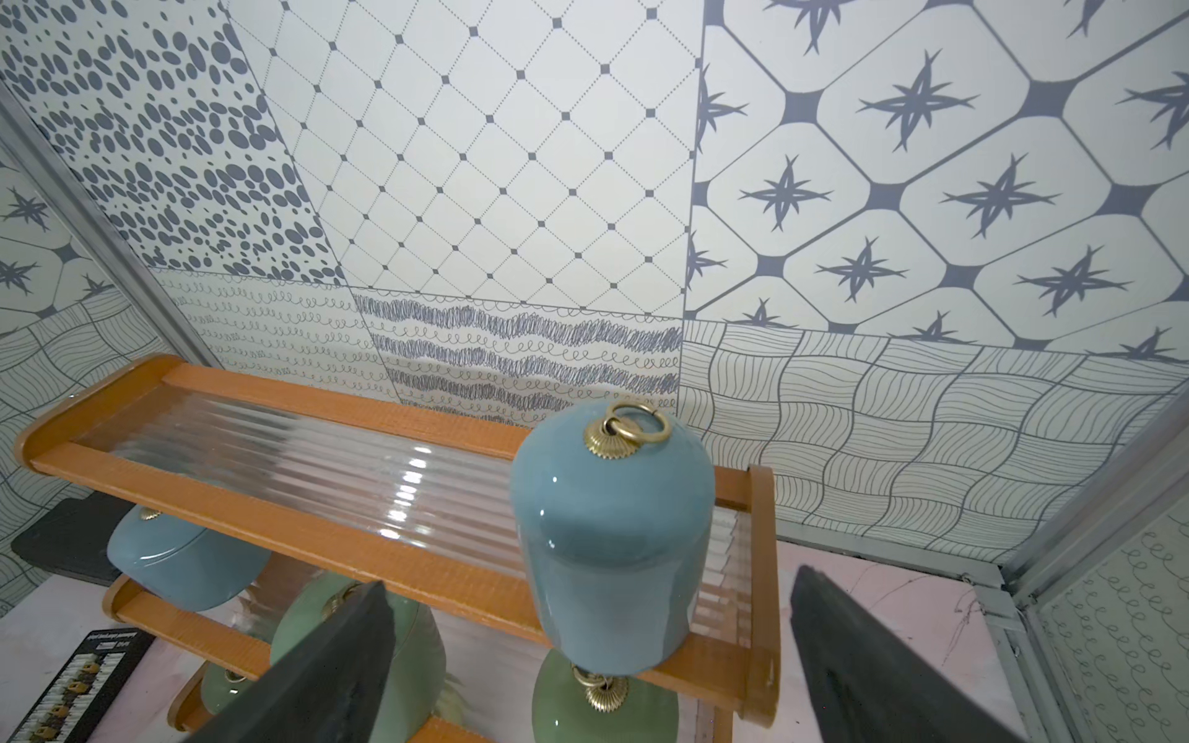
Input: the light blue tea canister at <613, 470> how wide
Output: 6.4 cm
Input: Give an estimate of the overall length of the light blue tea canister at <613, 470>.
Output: 9.7 cm
